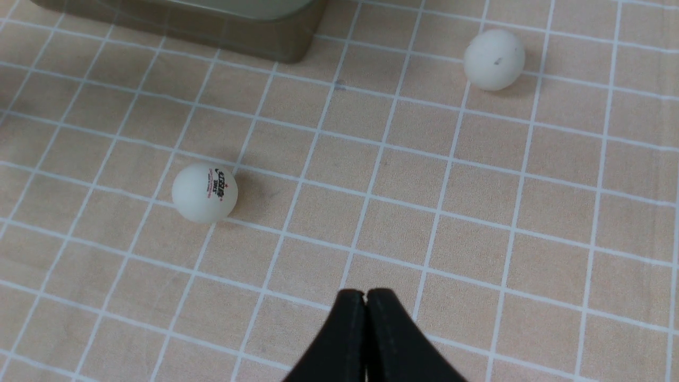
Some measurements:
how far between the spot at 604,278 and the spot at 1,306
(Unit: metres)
0.382 m

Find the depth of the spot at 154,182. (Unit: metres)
0.337 m

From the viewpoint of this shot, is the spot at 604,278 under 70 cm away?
yes

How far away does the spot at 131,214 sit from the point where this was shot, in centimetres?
33.0 cm

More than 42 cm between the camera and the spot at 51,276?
no

